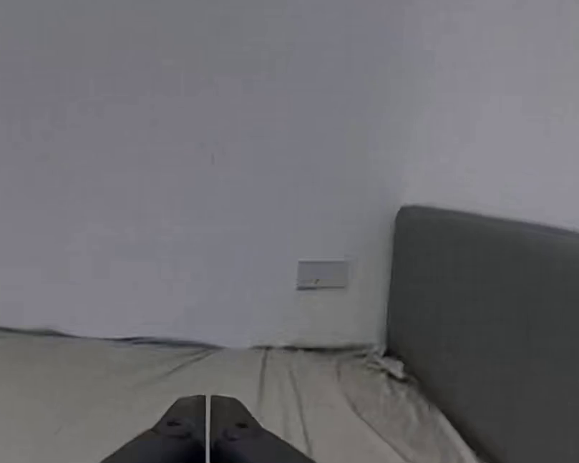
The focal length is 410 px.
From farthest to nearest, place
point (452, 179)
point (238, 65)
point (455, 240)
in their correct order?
point (238, 65) → point (452, 179) → point (455, 240)

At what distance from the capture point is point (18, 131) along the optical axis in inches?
44.84

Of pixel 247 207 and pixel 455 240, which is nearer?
pixel 455 240

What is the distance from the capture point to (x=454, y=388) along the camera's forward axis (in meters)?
0.929

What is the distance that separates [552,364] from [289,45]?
45.56 inches

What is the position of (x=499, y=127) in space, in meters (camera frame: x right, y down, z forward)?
(0.522, -0.249, 0.912)

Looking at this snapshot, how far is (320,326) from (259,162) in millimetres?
604

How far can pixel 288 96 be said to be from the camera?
4.233 feet

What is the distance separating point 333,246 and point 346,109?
0.459 m

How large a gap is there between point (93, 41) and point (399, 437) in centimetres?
145.8

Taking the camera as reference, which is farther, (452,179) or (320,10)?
(320,10)

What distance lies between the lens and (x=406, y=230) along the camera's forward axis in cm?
128.6

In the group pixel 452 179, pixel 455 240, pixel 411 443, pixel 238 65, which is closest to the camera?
pixel 411 443

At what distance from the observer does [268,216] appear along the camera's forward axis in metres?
1.329

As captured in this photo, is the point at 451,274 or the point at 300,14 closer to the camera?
the point at 451,274

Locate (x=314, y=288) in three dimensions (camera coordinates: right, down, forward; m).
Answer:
(0.088, 0.194, 1.391)

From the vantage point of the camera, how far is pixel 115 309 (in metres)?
1.280

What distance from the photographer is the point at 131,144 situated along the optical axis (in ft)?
4.002

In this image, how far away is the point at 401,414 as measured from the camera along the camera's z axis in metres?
0.964

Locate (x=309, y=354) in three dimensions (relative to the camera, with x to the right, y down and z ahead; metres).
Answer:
(0.076, 0.411, 1.339)

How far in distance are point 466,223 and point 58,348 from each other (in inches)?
49.48

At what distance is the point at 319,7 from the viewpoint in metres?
1.269

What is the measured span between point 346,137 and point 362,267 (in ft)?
1.465
